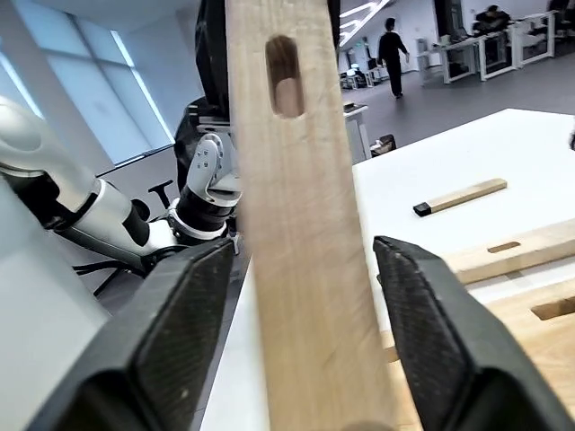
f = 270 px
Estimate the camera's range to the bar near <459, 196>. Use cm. The depth is 41.4 cm.
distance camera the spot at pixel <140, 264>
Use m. Somewhere near 0.364 m.
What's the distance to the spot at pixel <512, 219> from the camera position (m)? Depth: 0.345 m.
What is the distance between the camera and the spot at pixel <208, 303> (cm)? Estimated at 8.1 cm.
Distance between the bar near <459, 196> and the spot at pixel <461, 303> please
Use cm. roughly 41.9 cm
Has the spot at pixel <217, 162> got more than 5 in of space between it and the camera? Yes
